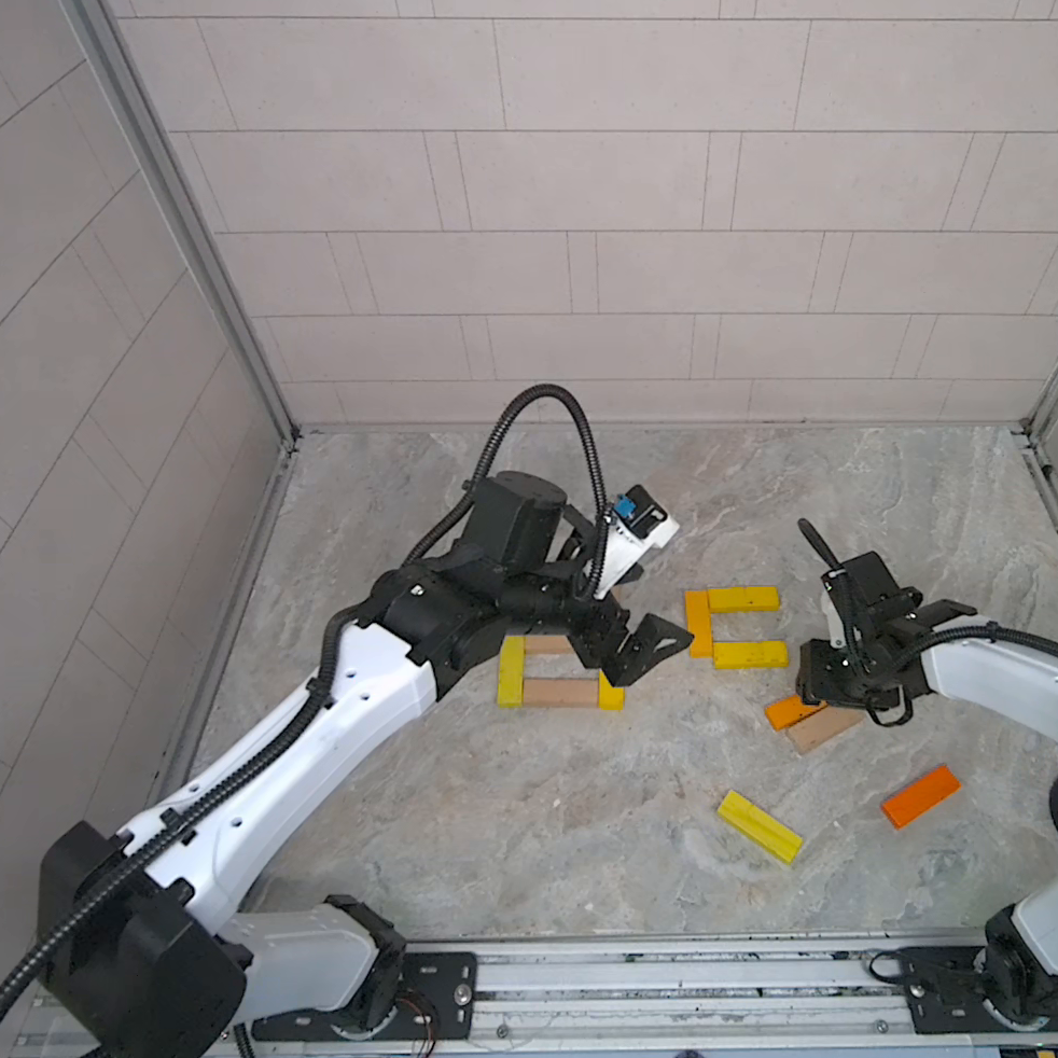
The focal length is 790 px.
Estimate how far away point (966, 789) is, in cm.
87.6
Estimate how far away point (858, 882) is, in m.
0.817
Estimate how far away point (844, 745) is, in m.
0.913
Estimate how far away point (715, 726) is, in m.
0.923
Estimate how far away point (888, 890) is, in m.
0.811
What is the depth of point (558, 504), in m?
0.586
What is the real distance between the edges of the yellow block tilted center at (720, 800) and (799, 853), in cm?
9.5
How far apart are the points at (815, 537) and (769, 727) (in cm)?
24.9
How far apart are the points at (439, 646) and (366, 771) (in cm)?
46.7
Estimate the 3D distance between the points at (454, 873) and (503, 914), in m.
0.067
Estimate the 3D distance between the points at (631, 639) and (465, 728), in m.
0.380
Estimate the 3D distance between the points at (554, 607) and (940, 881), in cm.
53.0
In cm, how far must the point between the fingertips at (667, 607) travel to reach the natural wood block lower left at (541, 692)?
28.7
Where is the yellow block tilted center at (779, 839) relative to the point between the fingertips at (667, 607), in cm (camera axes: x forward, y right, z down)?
8.9, 12.0, 25.4
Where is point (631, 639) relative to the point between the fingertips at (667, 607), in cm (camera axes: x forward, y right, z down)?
-9.1, -3.3, 1.3
